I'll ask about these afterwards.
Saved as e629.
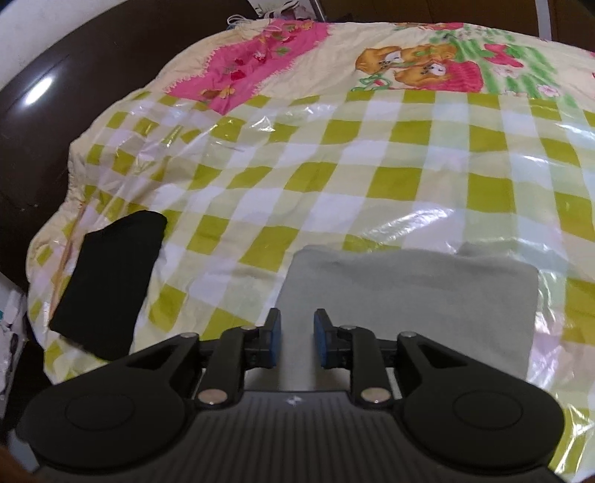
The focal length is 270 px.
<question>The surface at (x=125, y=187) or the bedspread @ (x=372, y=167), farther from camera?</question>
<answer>the surface at (x=125, y=187)</answer>
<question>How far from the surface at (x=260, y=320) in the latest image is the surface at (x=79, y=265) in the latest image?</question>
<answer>~411 mm</answer>
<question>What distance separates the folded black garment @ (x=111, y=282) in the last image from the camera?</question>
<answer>~371 mm</answer>
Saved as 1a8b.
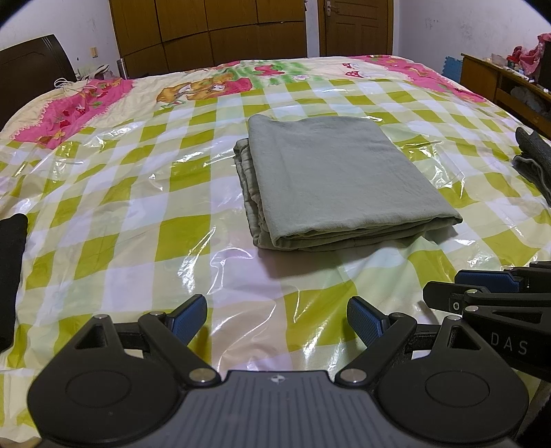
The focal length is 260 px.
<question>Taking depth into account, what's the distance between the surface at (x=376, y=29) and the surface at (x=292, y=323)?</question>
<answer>~3421 mm</answer>
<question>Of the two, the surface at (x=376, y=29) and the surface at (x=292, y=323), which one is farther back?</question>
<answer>the surface at (x=376, y=29)</answer>
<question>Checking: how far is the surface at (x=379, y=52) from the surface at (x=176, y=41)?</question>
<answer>~2330 mm</answer>
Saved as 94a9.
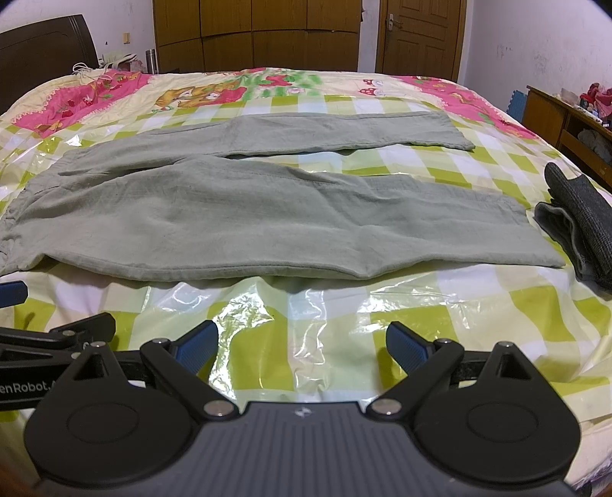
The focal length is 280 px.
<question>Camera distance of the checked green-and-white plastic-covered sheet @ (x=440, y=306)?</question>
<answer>~182 mm</answer>
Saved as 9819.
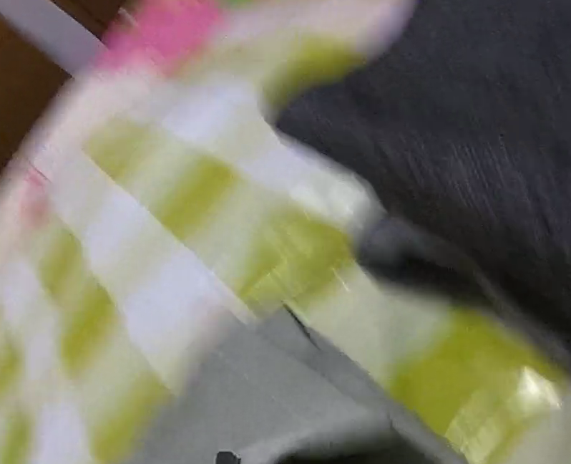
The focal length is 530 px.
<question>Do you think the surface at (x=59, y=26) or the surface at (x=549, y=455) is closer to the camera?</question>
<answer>the surface at (x=549, y=455)</answer>
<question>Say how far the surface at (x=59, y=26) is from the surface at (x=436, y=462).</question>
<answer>~2919 mm</answer>
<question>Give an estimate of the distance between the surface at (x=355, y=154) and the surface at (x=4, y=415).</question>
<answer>~340 mm</answer>
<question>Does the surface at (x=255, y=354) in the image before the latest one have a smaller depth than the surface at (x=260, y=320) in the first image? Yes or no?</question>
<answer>yes</answer>
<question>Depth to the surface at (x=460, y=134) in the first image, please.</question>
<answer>~305 mm</answer>
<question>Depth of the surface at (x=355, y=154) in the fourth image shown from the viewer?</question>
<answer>~160 mm</answer>
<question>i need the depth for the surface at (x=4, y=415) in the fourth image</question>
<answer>~347 mm</answer>
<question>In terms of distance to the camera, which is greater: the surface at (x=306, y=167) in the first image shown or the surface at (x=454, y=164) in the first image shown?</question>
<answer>the surface at (x=306, y=167) in the first image shown</answer>
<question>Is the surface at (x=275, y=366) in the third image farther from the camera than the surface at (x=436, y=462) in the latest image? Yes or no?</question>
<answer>yes</answer>
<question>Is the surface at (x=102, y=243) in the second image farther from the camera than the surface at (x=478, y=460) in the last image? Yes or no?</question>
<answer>yes</answer>
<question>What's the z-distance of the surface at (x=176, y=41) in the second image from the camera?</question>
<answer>~1658 mm</answer>
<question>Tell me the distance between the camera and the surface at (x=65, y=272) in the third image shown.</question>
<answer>~206 mm</answer>
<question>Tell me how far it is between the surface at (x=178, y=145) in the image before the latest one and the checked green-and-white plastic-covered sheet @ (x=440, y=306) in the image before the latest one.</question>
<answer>~418 mm</answer>
